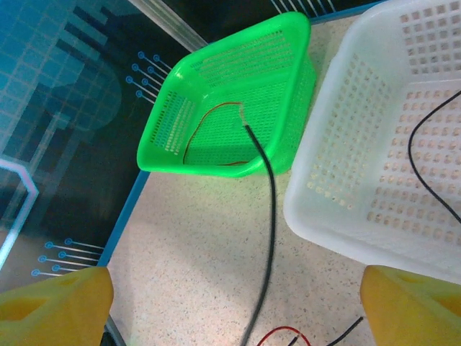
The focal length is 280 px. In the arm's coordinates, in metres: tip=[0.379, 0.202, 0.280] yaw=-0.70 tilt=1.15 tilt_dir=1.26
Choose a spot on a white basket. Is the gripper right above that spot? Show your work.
White basket: pixel (357, 201)
Going straight down, the gripper lands at: (416, 320)
Offset right in the picture ~ -0.020 m
Offset up in the picture ~ 0.126 m
Picture right, in the arm's axes = (cos(yaw), sin(yaw)) = (cos(-0.70), sin(-0.70)) = (0.765, -0.644)
Picture up, in the arm's axes = (-sin(yaw), cos(yaw)) = (0.644, 0.765)
Move = offset right * picture right + offset up * picture up = -0.020 * (0.765, -0.644) + 0.126 * (0.644, 0.765) = (0.066, 0.109) m
Goal = tip + move = (0.379, 0.202) + (0.066, 0.109) = (0.445, 0.311) m
Distance to move = sqrt(0.066**2 + 0.109**2) = 0.127 m
Lined up (within 0.02 m)? 0.127 >= 0.02, so no
